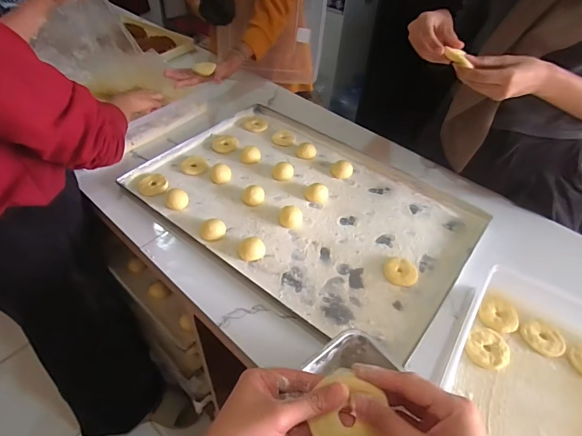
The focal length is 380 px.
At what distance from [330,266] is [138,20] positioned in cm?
105.8

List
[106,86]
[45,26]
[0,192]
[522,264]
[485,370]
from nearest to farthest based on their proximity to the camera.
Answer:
[485,370] → [0,192] → [522,264] → [45,26] → [106,86]

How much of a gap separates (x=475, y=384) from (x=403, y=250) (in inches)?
9.27

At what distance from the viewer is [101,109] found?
0.579m

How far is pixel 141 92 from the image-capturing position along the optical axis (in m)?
0.809

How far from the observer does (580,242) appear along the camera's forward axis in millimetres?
685

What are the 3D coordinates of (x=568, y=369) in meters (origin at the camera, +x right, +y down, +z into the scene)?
(0.378, 0.207, 0.512)

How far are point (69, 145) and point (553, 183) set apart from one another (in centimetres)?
83.7

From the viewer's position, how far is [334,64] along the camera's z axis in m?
1.952

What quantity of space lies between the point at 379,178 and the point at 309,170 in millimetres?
147

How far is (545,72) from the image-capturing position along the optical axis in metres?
0.552

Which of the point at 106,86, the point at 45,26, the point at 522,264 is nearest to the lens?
the point at 522,264

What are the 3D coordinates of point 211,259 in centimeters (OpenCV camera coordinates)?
(-13.2, 7.0, 62.5)

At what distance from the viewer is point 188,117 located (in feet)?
2.911

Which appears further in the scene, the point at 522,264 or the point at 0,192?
the point at 522,264

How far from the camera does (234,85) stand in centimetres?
103.8

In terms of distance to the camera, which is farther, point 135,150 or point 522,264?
point 135,150

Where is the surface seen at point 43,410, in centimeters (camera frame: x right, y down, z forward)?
(-77.7, 60.7, 118.1)

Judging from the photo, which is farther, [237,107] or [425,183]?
[237,107]

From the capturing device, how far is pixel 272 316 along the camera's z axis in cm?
56.2

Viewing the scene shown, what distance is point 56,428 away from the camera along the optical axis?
1.144 meters

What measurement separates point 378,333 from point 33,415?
1.223 meters

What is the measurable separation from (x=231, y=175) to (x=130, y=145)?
22.8 cm
